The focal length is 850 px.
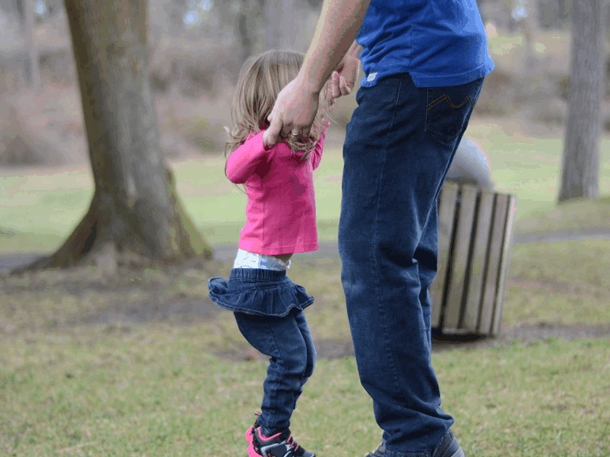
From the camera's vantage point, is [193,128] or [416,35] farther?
[193,128]

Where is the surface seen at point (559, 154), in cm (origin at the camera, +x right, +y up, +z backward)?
(941, 273, -3127)

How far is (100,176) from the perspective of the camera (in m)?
8.54

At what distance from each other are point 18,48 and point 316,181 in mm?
19096

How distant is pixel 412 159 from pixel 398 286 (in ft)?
1.29

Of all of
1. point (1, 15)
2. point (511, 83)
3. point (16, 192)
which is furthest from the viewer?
point (1, 15)

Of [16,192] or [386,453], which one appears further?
[16,192]

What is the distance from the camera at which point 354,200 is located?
2.59 meters

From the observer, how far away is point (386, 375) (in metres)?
2.63

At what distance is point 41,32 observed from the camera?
41814 mm

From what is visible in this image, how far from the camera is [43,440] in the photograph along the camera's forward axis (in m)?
3.90

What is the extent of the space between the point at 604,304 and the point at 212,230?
10023mm

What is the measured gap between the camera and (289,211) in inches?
120

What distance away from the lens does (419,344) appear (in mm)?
2632

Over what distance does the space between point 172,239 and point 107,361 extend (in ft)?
11.0

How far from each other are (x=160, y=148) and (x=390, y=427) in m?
6.58

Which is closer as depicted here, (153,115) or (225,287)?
(225,287)

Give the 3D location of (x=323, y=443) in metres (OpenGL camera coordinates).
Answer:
(0.08, -0.92, -3.64)

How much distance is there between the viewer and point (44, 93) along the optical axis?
1361 inches

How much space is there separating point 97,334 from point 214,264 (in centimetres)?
271

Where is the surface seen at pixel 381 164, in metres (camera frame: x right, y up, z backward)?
(0.23, 0.19, -2.54)

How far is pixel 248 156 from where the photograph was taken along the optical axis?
9.50 feet

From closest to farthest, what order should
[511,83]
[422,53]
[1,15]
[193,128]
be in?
[422,53] → [193,128] → [511,83] → [1,15]
